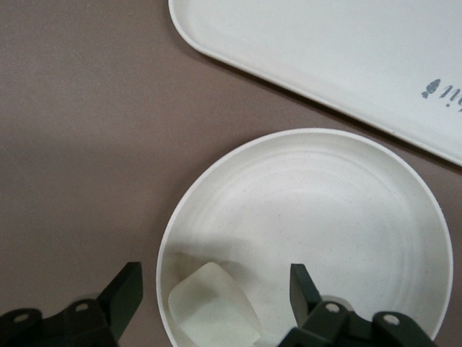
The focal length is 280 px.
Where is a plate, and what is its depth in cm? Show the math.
Location: (323, 199)
Edges: (161, 244), (447, 228)
Apparent size = √((447 - 161)² + (244 - 228)²) = 286 px
Real size ≈ 19.0 cm
Depth = focal length × real size / apparent size = 280 × 19.0 / 286 = 18.6 cm
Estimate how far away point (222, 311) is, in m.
0.154
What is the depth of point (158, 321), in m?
0.206
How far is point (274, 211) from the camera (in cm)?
20.0
